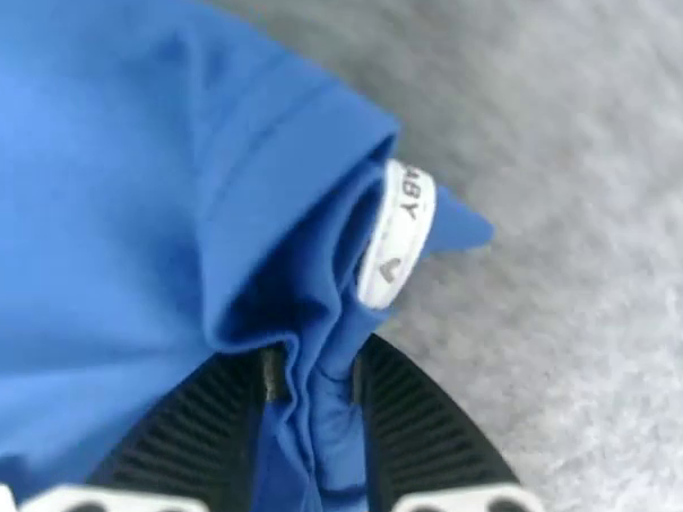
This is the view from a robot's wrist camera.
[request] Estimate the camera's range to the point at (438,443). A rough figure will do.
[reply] 0.09 metres
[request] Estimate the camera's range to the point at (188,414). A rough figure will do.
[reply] 0.10 metres
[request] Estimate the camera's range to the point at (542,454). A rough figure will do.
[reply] 0.17 metres
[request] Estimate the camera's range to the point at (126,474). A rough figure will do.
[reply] 0.08 metres
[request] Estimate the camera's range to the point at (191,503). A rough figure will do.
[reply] 0.08 metres
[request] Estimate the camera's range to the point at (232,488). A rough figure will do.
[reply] 0.08 metres
